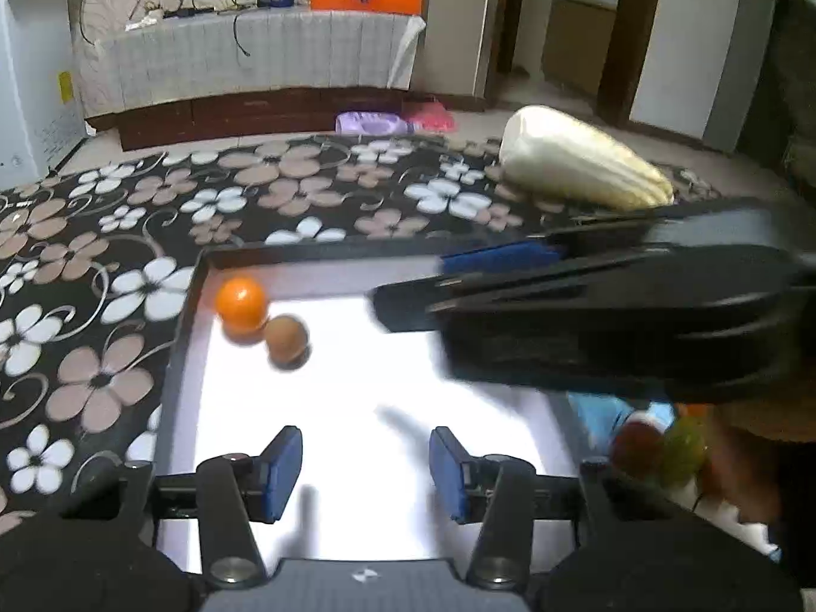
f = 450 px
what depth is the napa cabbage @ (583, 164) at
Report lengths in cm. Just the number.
36.9
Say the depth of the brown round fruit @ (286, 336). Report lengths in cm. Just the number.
23.0
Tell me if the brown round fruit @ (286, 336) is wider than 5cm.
No.
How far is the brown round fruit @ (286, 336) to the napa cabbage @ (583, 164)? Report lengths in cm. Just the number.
32.8
